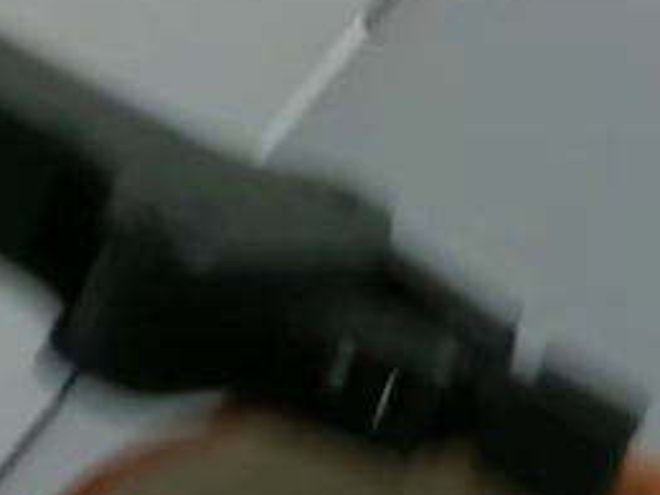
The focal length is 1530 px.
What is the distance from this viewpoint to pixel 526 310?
0.66m

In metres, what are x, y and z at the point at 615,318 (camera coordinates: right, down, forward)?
(0.118, 0.029, 0.630)

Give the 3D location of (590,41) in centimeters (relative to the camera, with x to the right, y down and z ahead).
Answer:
(12.0, -9.5, 71.3)

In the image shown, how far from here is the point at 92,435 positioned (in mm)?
790

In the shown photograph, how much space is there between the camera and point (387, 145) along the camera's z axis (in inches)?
29.98

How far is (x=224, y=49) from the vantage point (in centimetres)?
79.8

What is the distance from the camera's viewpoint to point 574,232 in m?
0.67

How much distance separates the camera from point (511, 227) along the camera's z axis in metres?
0.69

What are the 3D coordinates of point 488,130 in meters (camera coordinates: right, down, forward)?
(0.075, -0.055, 0.726)

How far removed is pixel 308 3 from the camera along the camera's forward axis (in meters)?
0.82

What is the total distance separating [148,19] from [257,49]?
6.5cm

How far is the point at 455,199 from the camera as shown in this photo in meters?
0.72

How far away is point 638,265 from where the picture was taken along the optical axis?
63.6 cm
